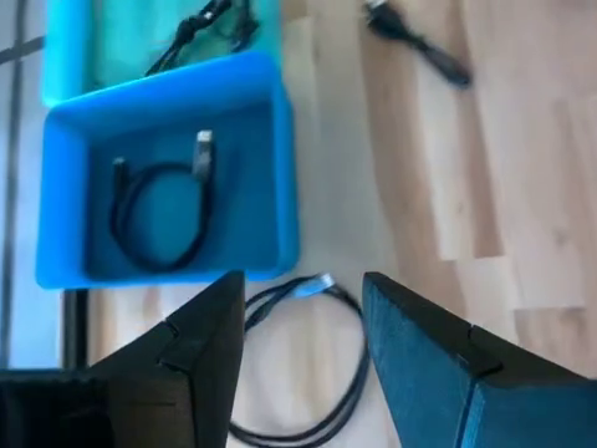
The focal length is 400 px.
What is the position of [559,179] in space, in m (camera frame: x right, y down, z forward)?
(0.193, -0.033, 0.311)

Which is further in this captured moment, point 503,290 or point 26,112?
point 26,112

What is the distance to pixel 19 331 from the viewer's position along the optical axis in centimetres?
161.7

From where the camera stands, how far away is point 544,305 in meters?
0.301

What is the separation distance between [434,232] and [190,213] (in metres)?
0.231

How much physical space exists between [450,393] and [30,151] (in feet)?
7.139

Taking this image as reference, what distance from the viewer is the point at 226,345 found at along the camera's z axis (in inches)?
3.07

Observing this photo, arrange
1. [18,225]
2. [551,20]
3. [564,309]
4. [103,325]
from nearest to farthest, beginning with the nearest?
[564,309]
[551,20]
[103,325]
[18,225]

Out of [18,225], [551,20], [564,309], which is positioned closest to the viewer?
[564,309]

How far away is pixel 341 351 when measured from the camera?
34.0 cm

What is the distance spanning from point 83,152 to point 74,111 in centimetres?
5.4

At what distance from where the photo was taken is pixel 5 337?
1.638m

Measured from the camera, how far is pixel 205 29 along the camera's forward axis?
433mm

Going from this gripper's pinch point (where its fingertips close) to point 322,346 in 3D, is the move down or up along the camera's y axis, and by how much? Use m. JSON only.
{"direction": "down", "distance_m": 0.085}

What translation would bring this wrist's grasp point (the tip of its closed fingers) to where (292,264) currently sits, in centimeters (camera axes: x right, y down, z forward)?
(-0.8, 1.5, 23.8)

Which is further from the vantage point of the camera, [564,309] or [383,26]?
[383,26]

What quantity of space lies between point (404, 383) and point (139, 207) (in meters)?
0.396

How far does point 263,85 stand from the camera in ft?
1.208

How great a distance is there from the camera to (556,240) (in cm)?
30.6

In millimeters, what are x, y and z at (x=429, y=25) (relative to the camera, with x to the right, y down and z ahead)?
(114, -173, 360)

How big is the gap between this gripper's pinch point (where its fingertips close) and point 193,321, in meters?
0.042

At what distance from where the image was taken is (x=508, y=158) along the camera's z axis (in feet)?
1.064

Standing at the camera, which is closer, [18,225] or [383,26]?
[383,26]

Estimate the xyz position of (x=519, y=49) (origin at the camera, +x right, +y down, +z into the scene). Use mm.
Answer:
(176, -140, 334)

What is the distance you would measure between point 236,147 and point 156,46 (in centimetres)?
17.2

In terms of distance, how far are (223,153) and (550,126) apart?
281 mm

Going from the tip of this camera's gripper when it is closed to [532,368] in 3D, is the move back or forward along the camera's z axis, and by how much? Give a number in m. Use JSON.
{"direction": "back", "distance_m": 0.049}
